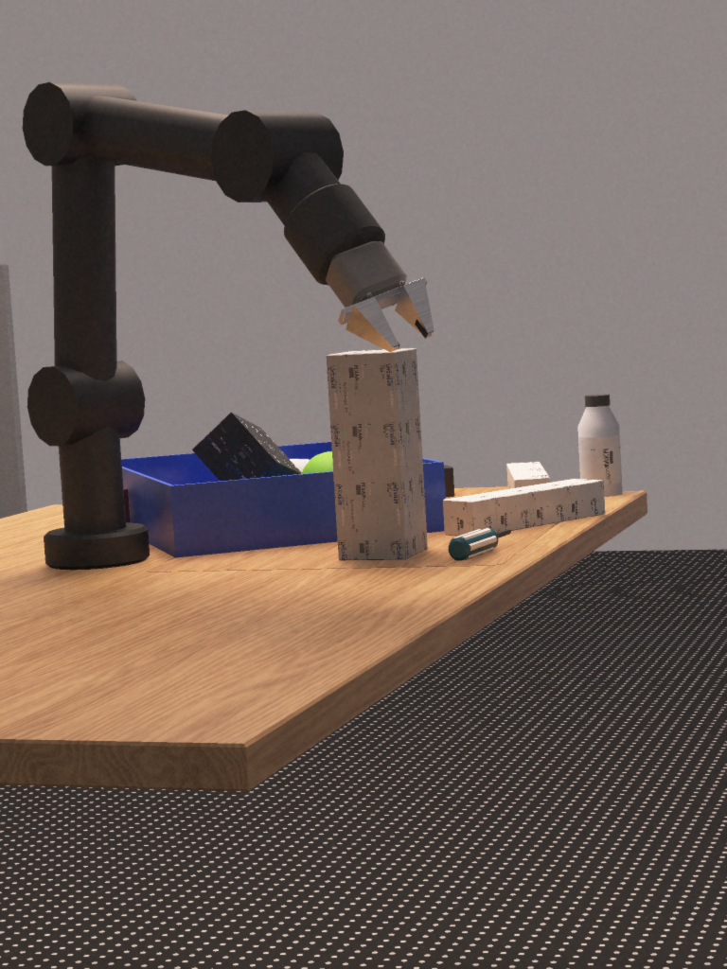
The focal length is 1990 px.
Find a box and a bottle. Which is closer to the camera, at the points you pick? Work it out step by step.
Box: pixel (377, 454), depth: about 193.6 cm
Bottle: pixel (600, 445), depth: about 237.3 cm
Compare the depths: 193.6 < 237.3
Answer: box
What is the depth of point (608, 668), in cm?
479.8
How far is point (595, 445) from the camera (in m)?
2.373
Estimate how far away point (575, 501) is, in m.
2.175
